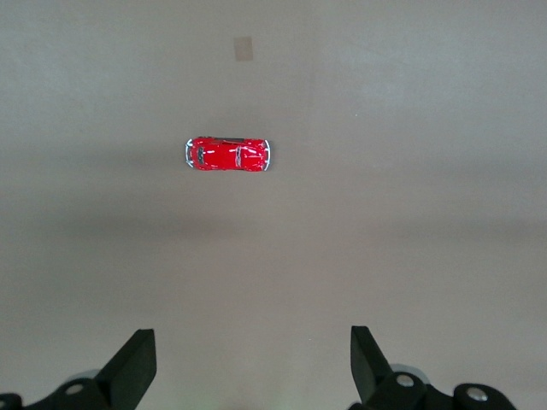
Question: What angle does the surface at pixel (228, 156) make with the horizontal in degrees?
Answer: 2 deg.

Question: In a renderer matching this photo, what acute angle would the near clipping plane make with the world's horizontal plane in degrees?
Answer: 17 deg.

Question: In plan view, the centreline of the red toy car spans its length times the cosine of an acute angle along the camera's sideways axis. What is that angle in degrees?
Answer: 2 deg.

